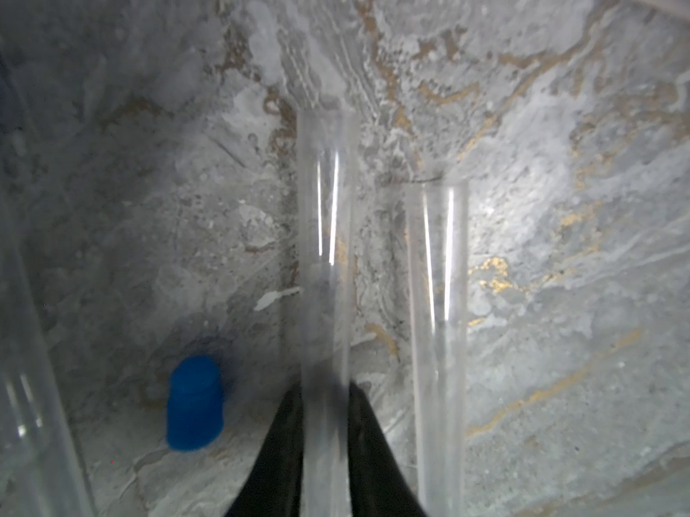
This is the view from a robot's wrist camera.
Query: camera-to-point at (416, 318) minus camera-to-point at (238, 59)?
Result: 2.2 centimeters
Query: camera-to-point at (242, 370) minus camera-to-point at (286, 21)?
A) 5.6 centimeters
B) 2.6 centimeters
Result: B) 2.6 centimeters
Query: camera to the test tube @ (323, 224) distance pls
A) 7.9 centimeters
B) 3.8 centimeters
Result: A) 7.9 centimeters
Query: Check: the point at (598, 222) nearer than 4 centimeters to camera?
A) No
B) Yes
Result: A) No
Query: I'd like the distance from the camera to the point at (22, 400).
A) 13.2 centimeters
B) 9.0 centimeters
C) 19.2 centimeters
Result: B) 9.0 centimeters
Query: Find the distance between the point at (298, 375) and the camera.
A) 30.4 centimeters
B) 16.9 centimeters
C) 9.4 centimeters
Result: C) 9.4 centimeters
